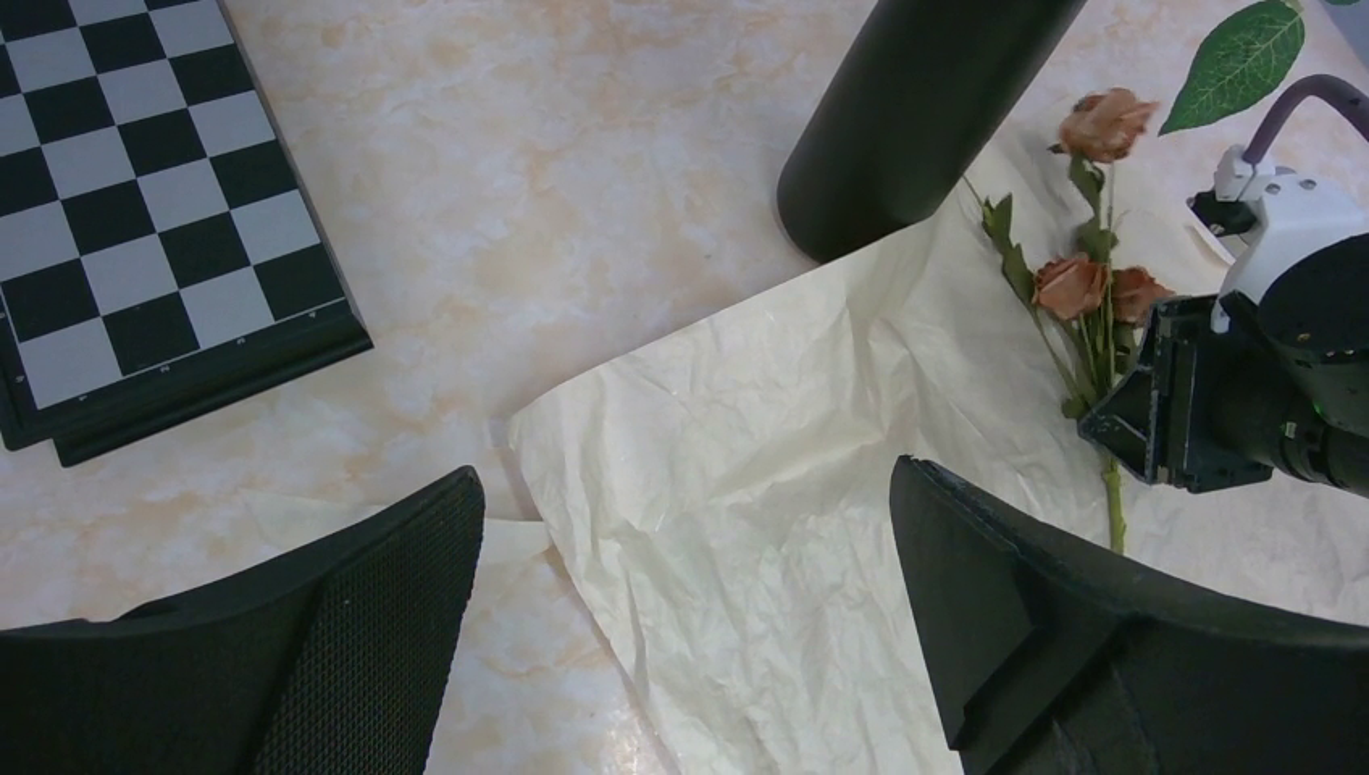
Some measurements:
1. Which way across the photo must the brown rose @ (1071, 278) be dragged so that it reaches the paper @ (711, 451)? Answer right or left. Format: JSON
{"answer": "left"}
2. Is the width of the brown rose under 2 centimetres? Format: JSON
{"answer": false}
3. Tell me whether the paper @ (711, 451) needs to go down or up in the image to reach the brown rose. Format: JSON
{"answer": "up"}
